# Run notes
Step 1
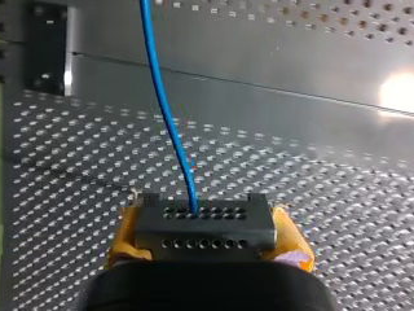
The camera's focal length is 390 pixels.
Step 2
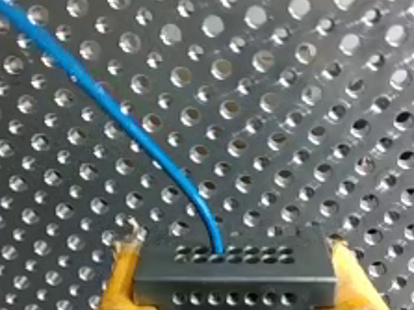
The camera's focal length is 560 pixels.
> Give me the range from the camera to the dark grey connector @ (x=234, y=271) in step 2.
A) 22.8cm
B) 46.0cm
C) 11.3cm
C)
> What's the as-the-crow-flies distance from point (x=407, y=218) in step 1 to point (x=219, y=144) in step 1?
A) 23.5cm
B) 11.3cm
A)
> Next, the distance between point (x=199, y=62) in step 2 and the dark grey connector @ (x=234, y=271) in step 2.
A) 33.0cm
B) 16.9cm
B)
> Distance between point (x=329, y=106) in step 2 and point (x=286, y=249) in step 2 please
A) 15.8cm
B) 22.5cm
A)
